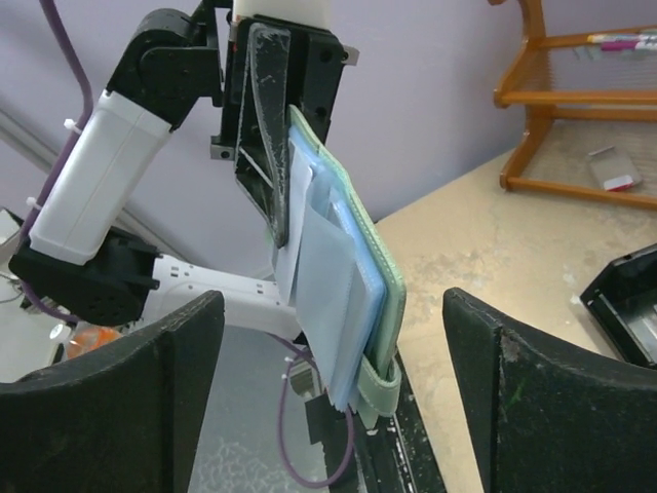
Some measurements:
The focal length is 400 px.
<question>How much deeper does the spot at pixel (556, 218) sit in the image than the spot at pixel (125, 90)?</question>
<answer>12.2 inches</answer>
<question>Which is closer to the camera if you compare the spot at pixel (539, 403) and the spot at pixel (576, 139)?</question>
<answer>the spot at pixel (539, 403)</answer>
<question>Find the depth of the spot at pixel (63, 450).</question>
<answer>2.5 inches</answer>
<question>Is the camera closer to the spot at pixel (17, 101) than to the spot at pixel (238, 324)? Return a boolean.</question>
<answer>false</answer>
